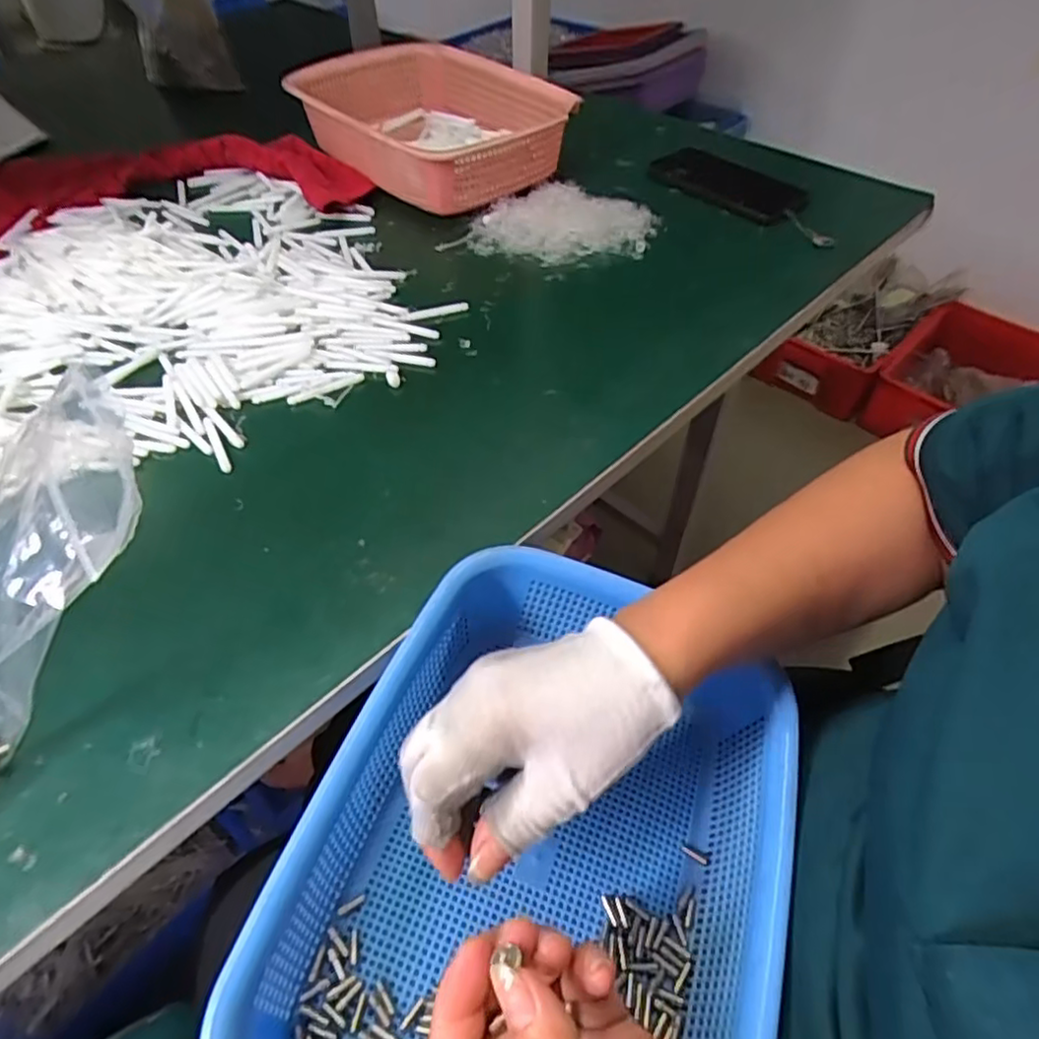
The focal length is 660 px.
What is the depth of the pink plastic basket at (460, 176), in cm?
72.0
